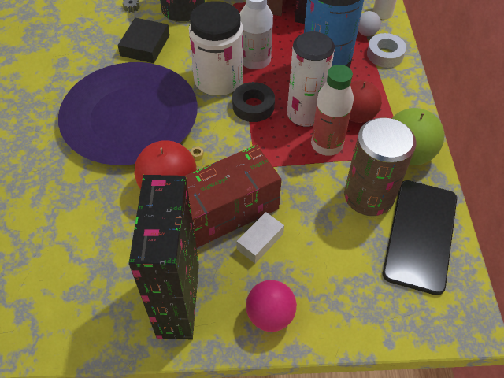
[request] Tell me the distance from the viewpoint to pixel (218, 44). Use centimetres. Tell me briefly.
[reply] About 76cm.
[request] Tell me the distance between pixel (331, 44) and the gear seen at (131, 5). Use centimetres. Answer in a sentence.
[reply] I get 40cm.
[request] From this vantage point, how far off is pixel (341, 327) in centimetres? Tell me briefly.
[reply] Maybe 64cm.
